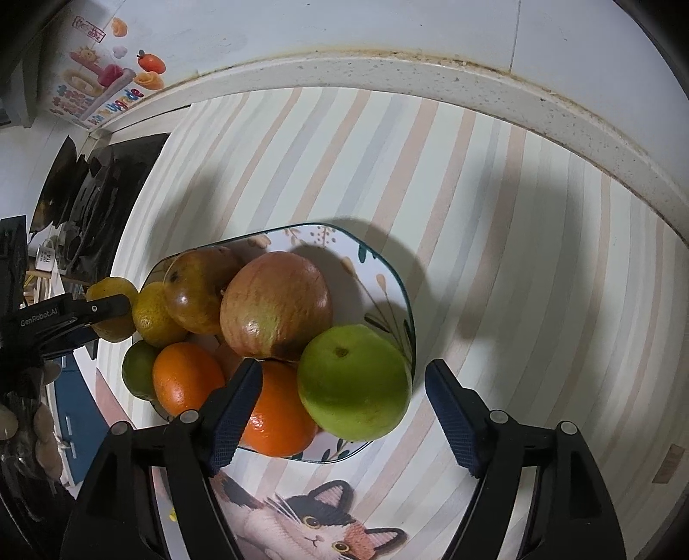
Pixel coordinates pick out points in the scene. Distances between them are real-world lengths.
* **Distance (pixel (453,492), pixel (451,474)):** 18 mm
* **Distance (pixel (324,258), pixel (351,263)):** 21 mm
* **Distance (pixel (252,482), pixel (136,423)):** 211 mm
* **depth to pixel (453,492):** 144 mm
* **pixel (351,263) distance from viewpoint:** 167 mm
